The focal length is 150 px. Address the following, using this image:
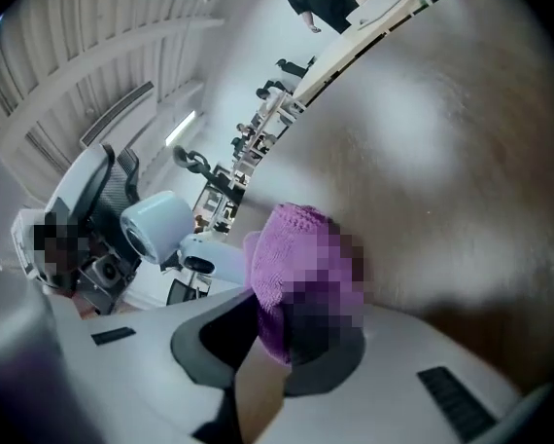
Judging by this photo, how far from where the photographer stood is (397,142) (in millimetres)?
105

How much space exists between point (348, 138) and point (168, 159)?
425.3 centimetres

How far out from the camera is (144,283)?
2.644 m

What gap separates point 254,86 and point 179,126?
1.918 m

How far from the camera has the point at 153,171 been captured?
2.803m

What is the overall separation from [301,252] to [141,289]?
4.413 metres

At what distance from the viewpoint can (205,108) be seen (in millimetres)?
3178

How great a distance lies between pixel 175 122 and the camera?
267.8 cm

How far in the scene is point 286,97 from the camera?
2.239 meters

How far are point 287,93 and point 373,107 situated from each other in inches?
118.79

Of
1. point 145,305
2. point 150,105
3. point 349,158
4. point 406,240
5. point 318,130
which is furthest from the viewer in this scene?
point 145,305

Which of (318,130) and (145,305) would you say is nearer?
(318,130)

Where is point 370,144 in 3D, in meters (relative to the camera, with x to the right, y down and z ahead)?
(0.103, -0.083, 0.134)

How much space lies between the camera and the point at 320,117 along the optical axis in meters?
0.272

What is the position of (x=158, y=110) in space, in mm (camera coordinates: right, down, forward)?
(-2252, -2124, 1891)

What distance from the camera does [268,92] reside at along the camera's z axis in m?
2.303

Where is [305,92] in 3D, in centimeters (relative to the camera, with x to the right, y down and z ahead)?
(14.5, -61.8, 56.1)

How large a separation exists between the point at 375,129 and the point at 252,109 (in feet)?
13.663

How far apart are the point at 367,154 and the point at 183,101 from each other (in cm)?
402.5

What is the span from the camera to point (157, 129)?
216.8 centimetres

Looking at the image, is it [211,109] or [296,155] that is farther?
[211,109]

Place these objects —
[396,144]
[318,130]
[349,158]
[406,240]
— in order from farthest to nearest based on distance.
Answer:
[318,130]
[349,158]
[396,144]
[406,240]

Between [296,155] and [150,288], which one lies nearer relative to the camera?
[296,155]
